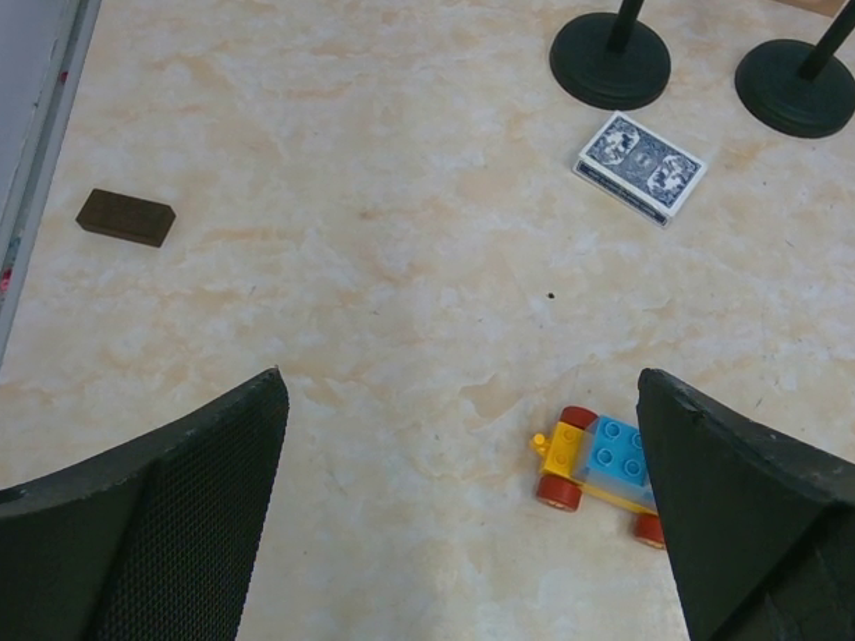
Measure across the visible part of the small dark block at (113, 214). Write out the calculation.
Actual size ~ 6.4 cm
Edges: (82, 207), (170, 228)
Size in the image = sqrt((170 - 82)**2 + (228 - 207)**2) = 90 px
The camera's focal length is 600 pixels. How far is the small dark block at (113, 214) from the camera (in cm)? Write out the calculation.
Depth = focal length * actual size / size in the image = 600 * 6.4 / 90 = 42.7 cm
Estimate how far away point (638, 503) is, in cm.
35.5
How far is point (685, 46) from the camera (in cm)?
57.0
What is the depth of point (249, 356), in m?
0.41
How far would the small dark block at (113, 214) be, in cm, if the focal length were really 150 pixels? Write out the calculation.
Depth = focal length * actual size / size in the image = 150 * 6.4 / 90 = 10.7 cm
